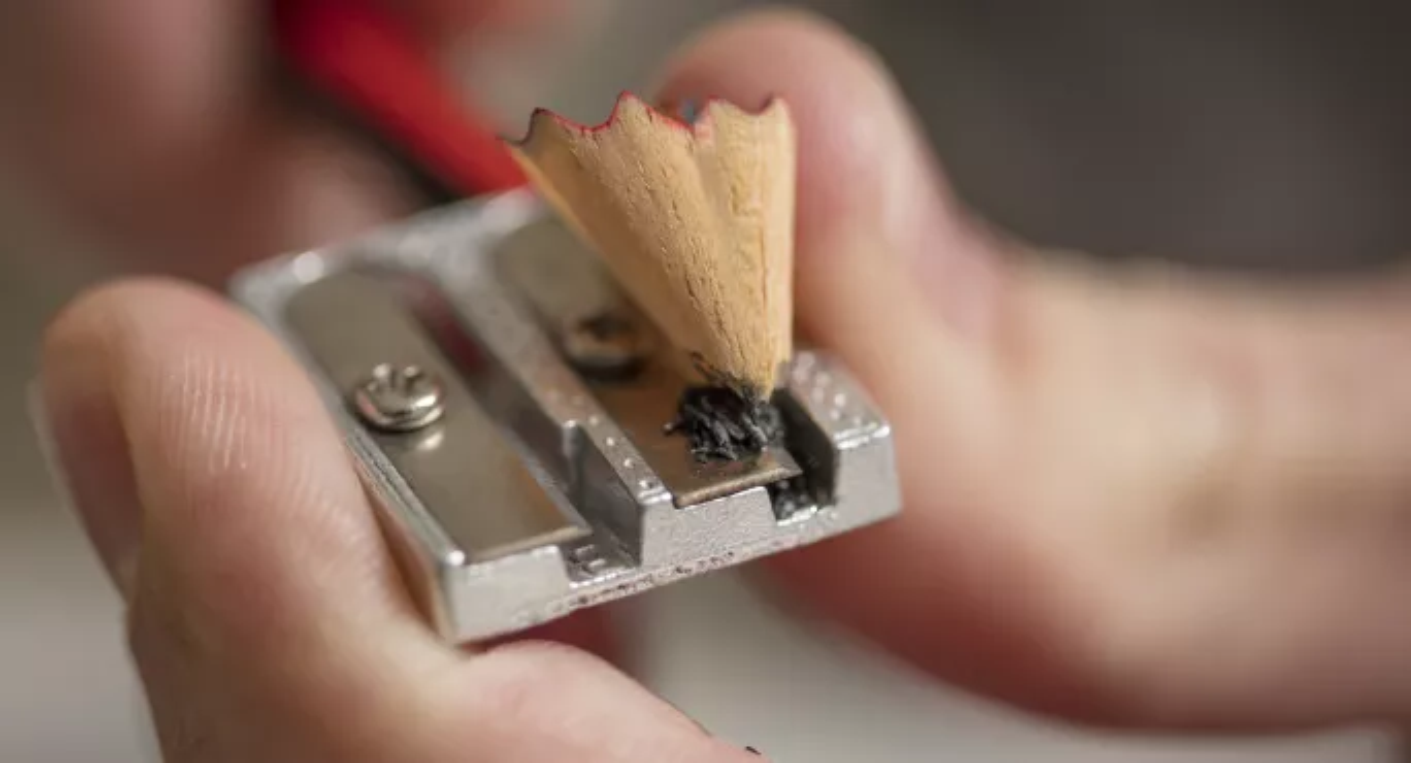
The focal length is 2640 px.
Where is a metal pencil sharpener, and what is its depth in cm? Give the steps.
Pixel: (547, 421)
Edge pixels: (232, 291), (875, 520)
Apparent size = √((875 − 232)² + (520 − 291)²) = 683 px
Actual size ≈ 3.7 cm
Depth = focal length × actual size ÷ apparent size = 2640 × 3.7 ÷ 683 = 14.3 cm
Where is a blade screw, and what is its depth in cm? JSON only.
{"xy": [399, 399], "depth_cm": 14.3}
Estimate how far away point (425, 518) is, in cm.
13.5
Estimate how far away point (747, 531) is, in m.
0.135
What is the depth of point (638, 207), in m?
0.137
